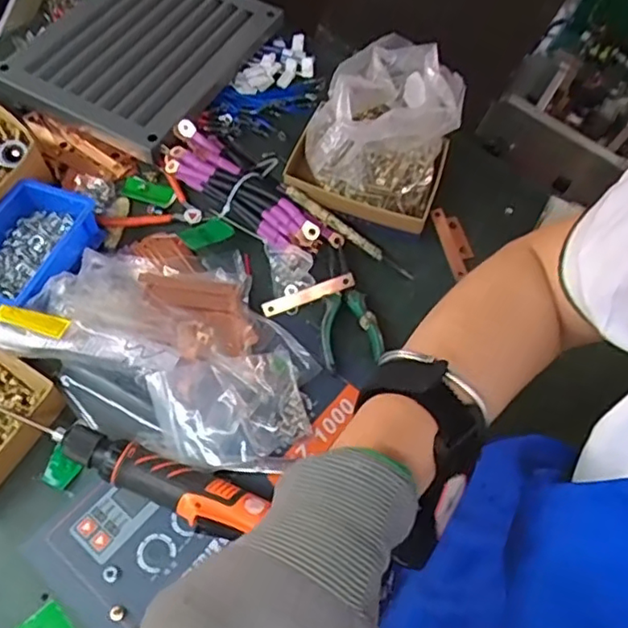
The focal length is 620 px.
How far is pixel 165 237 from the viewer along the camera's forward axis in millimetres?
680

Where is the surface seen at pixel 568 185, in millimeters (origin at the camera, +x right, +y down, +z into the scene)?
(455, -230, 1104)

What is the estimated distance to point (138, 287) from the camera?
2.028ft

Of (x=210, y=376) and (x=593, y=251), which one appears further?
(x=210, y=376)

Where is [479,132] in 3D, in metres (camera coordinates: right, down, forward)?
(0.296, -0.325, 1.102)

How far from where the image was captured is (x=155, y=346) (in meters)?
0.565

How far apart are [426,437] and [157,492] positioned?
33.0 centimetres

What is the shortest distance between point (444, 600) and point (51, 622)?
0.323 meters

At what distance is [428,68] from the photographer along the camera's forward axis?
666 millimetres

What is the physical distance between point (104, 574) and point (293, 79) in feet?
2.078

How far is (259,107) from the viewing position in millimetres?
780

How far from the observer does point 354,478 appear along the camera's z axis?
0.242 m

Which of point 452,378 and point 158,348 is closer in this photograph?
point 452,378

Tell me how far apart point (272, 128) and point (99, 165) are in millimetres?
215

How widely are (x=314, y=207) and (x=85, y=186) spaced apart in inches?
10.62

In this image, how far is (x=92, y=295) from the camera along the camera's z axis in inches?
23.56

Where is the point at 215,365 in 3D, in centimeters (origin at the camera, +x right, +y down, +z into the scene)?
(-9.4, 4.9, 58.9)

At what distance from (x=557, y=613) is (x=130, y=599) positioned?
39.7 cm

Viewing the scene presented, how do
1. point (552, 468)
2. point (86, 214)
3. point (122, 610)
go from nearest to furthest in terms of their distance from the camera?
point (552, 468) → point (122, 610) → point (86, 214)

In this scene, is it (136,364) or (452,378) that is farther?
(136,364)

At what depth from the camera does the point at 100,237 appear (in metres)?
0.670

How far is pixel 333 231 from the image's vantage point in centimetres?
69.3

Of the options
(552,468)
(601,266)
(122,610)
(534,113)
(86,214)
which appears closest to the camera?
(601,266)
